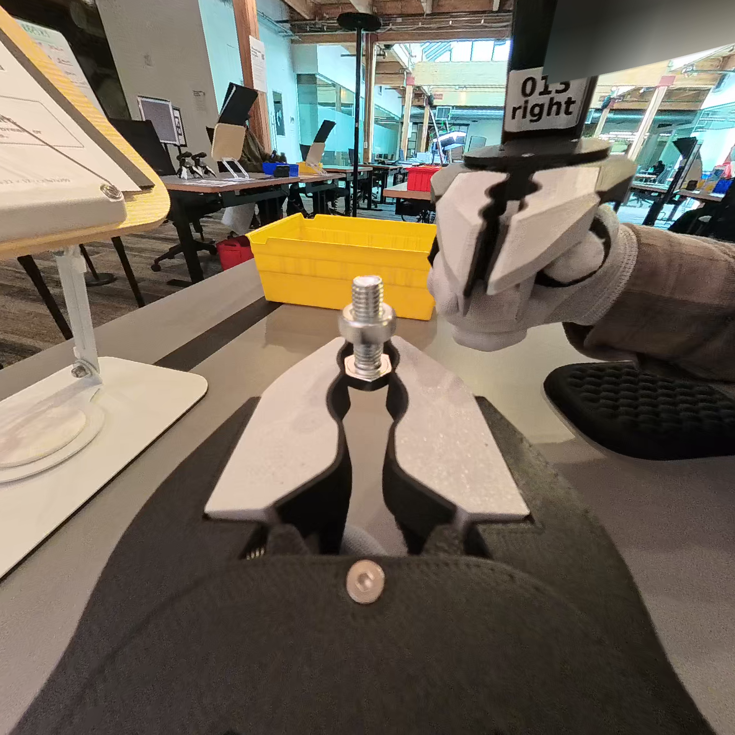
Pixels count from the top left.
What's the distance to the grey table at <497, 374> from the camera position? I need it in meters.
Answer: Roughly 0.364 meters from the viewpoint.
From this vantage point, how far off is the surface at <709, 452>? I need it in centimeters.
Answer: Its depth is about 26.9 centimeters.
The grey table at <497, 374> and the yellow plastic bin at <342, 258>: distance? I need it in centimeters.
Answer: ~25.5 centimeters
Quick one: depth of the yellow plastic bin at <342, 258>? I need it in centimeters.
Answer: I'd say 42.8 centimeters.
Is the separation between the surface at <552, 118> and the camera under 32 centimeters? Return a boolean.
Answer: True
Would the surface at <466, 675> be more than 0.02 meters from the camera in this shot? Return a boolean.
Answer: True
